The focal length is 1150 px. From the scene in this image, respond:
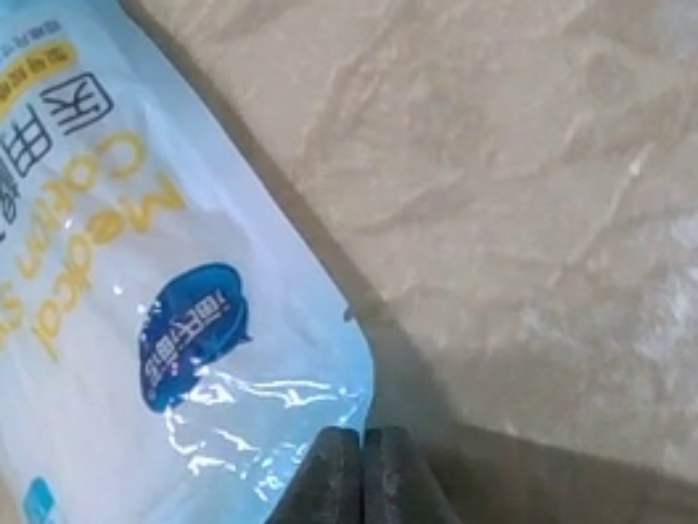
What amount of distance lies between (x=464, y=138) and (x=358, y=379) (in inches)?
1.37

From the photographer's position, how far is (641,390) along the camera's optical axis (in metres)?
0.128

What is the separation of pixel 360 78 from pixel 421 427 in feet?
0.165

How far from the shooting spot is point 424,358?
15.1 centimetres

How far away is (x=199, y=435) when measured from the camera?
16.6 cm

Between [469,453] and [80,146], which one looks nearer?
[469,453]

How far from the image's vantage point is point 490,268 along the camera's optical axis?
0.476 feet

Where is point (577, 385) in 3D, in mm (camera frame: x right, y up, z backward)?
(27, -15, -134)

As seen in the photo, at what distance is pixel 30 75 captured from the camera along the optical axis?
0.666ft

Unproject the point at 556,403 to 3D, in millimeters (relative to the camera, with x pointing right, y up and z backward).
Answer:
(25, -17, -136)

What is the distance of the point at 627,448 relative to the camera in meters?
0.128

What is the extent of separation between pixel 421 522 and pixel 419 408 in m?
0.046

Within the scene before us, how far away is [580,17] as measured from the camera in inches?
5.47

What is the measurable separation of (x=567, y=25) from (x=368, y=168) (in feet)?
0.117

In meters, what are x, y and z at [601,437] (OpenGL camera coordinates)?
(0.029, -0.020, -0.131)

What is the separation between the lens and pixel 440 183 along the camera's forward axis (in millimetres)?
152

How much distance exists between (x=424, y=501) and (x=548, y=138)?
51mm

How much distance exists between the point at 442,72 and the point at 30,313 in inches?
3.32

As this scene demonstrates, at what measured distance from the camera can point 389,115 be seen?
0.160 meters
